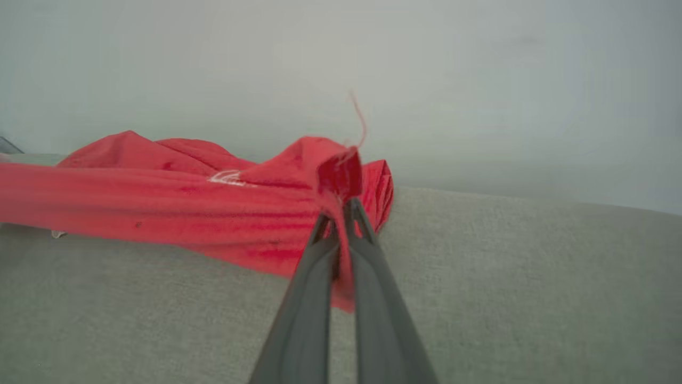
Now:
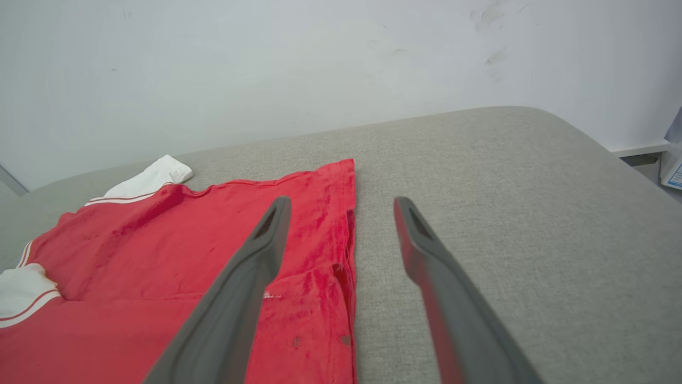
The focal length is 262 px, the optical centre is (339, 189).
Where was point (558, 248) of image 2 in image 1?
out of view
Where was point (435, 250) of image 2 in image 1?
on the gripper
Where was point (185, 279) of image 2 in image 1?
out of view
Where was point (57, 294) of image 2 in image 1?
out of view
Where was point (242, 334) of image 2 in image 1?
on the gripper
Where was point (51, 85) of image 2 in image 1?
out of view
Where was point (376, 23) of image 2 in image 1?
out of view
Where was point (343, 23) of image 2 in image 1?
out of view
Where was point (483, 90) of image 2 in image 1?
[614, 137]
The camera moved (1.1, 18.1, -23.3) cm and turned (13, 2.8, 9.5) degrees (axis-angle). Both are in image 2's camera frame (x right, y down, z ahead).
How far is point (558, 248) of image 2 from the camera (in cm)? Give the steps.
Match in image 1: out of view, so can't triangulate
Depth: about 20.9 cm
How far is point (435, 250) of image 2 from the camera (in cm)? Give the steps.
Match in image 1: it moves with the camera, so can't triangulate
Depth: about 7.7 cm
